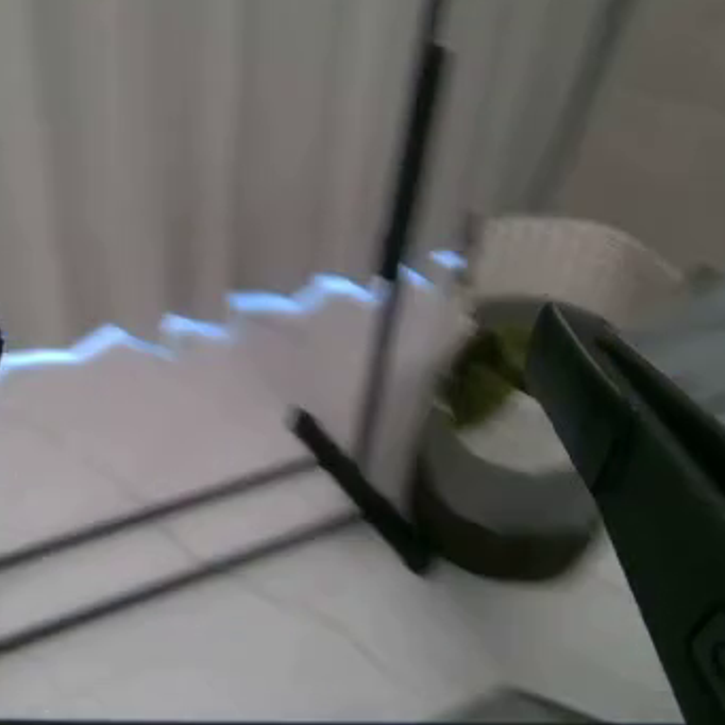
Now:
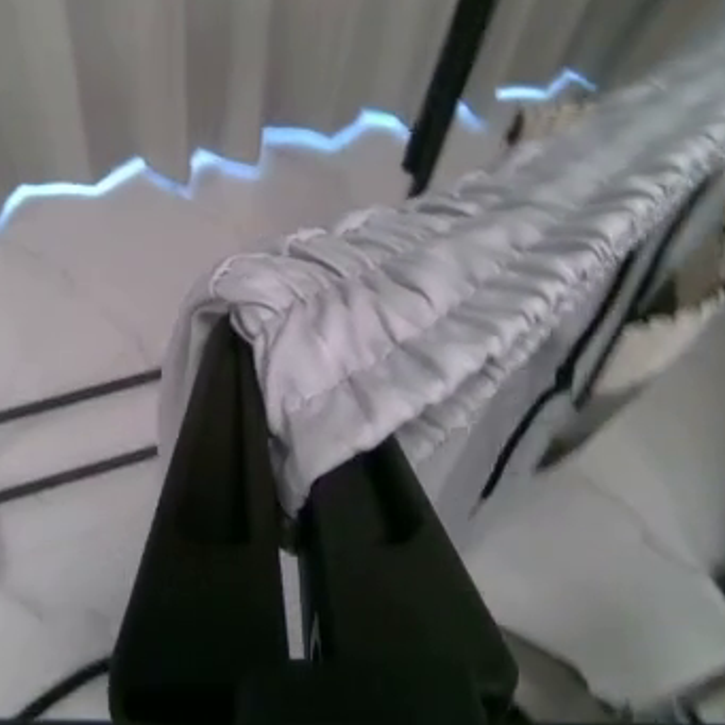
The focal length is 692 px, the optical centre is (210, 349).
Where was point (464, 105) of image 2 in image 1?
[406, 265]
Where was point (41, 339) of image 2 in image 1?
[24, 492]
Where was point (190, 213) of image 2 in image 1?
[169, 373]
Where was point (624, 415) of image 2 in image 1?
hidden
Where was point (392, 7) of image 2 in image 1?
[335, 184]
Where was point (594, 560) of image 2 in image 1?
[642, 671]
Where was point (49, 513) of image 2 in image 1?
[37, 671]
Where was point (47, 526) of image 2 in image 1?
[35, 686]
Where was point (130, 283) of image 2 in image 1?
[114, 436]
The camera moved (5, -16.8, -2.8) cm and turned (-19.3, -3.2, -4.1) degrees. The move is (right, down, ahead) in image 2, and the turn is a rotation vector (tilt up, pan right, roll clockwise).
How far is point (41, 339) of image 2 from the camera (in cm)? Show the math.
Same point in image 1: (24, 492)
Lens distortion: small
With the camera's turn undone = (24, 492) rotated by (19.3, 3.2, 4.1) degrees = (65, 244)
Parallax in y = 244 - 339 = -95 px
Pixels from centre = 244 - 349 = -105 px
Depth = (focal length * move down - pixels from centre * move ahead) / parallax = (692 * (-16.8) - (-105) * (-2.8)) / (-95) = (-11625.6 - 294) / (-95) = -11919.6 / (-95) = 125.5 cm
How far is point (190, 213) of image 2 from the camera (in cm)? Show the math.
Same point in image 1: (169, 373)
Lens distortion: small
With the camera's turn undone = (169, 373) rotated by (19.3, 3.2, 4.1) degrees = (214, 132)
Parallax in y = 132 - 213 = -81 px
Pixels from centre = 132 - 349 = -217 px
Depth = (focal length * move down - pixels from centre * move ahead) / parallax = (692 * (-16.8) - (-217) * (-2.8)) / (-81) = (-11625.6 - 607.6) / (-81) = -12233.2 / (-81) = 151.0 cm
